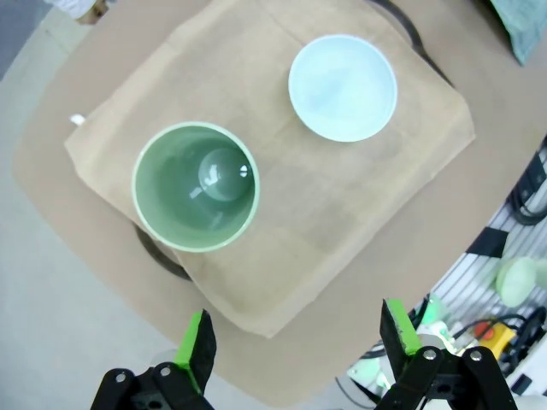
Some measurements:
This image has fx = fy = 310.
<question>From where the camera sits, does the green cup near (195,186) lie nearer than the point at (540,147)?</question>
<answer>yes</answer>
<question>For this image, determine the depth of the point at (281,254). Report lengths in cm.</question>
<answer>36.6 cm</answer>
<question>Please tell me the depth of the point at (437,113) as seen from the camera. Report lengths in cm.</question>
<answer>34.0 cm</answer>
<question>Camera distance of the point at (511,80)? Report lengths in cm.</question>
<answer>34.4 cm</answer>
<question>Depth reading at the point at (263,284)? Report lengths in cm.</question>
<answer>37.1 cm</answer>
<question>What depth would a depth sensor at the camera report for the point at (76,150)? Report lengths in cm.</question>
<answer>32.7 cm</answer>
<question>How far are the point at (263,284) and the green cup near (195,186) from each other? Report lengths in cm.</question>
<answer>14.3 cm</answer>
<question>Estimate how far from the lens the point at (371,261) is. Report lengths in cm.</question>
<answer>38.8 cm</answer>
